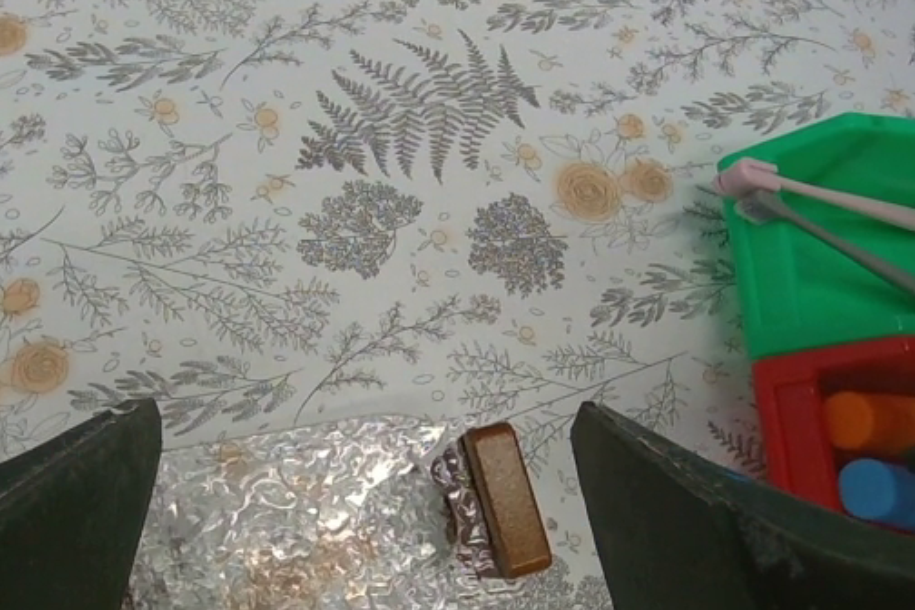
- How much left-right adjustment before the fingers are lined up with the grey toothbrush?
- 8.2 in to the right
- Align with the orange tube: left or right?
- right
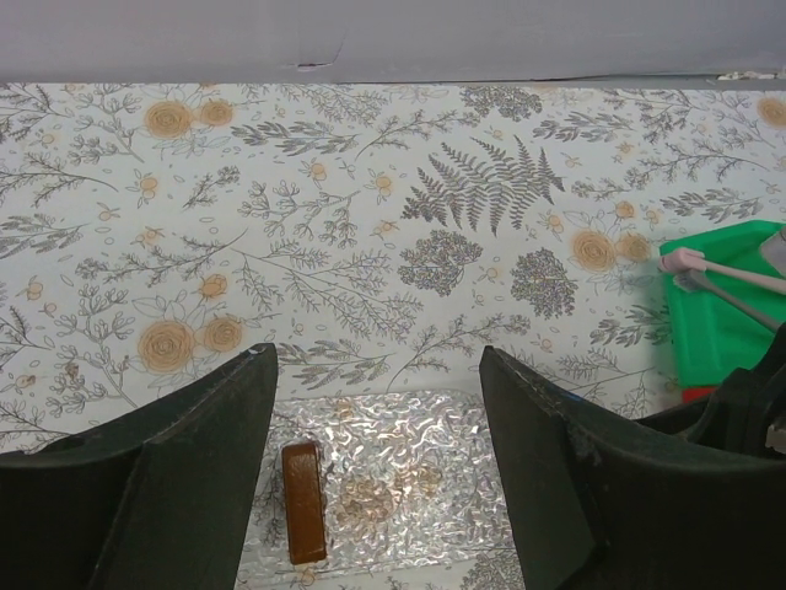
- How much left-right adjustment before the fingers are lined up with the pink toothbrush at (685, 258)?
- 9.0 in to the right
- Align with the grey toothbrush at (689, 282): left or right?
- right
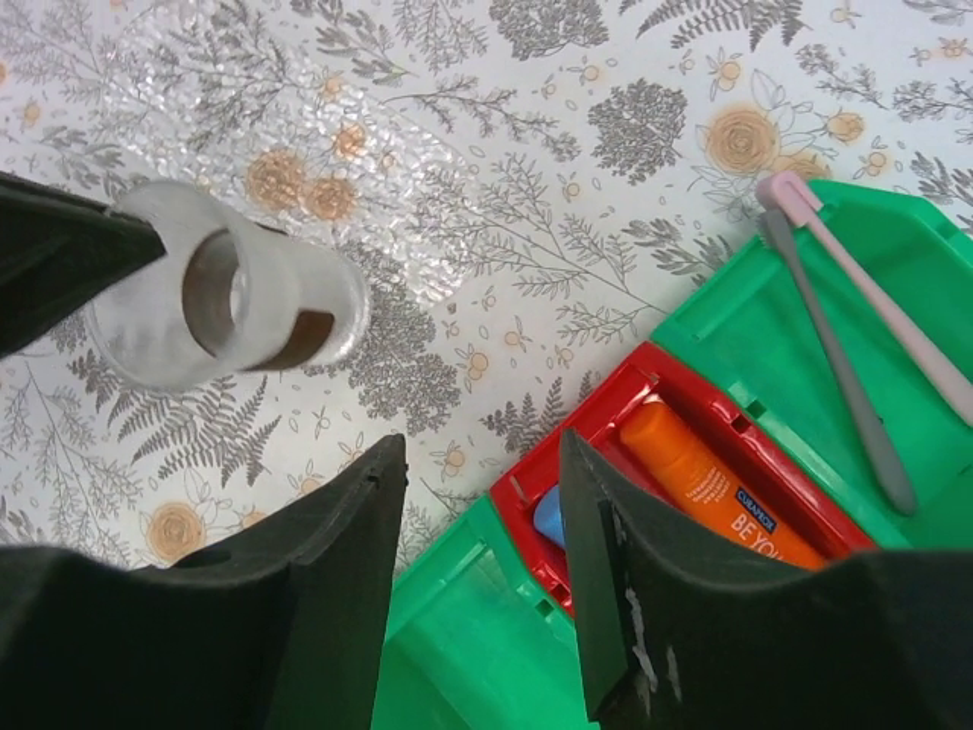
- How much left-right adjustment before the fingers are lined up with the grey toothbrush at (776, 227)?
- 5.6 in to the right
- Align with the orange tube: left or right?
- right
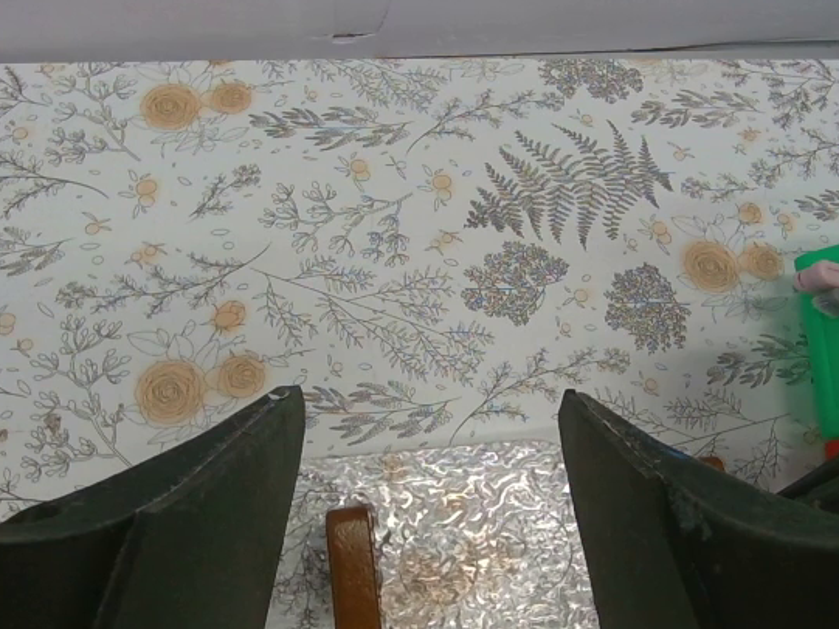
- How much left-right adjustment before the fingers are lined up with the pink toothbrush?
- 9.1 in to the right
